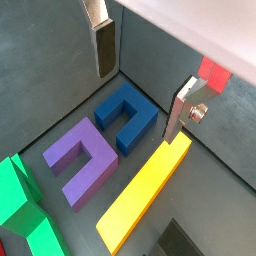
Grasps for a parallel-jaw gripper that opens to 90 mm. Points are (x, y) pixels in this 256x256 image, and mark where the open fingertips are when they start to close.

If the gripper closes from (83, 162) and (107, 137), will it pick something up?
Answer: Yes

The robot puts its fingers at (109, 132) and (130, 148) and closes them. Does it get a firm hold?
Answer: No

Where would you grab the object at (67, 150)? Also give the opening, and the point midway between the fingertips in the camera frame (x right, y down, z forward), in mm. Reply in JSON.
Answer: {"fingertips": [[83, 161], [106, 138]], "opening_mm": 58, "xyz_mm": [-59, 31, 317]}

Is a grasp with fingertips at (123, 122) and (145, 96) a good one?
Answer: Yes

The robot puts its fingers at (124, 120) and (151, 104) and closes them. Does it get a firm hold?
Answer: Yes

